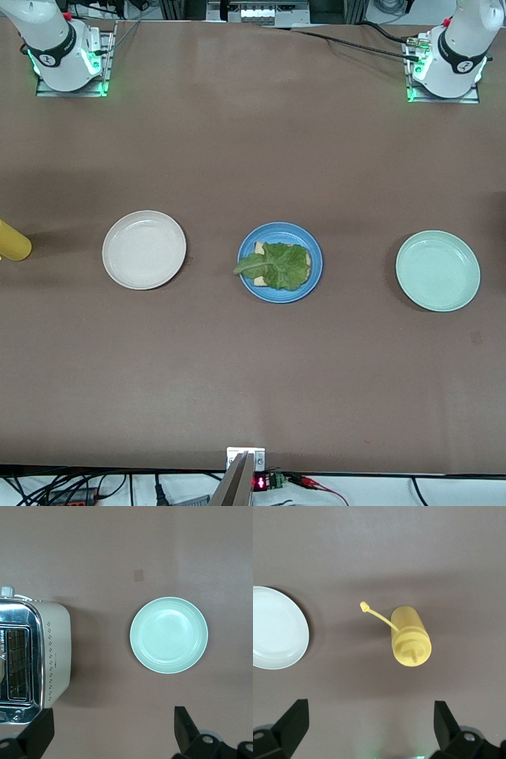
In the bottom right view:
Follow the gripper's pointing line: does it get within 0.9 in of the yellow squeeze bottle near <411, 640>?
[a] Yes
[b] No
b
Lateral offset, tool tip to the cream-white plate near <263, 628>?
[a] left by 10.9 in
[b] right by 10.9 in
a
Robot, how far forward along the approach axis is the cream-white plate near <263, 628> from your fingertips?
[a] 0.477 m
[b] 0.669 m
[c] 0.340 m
c
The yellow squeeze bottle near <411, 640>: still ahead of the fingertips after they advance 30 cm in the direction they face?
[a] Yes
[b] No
b
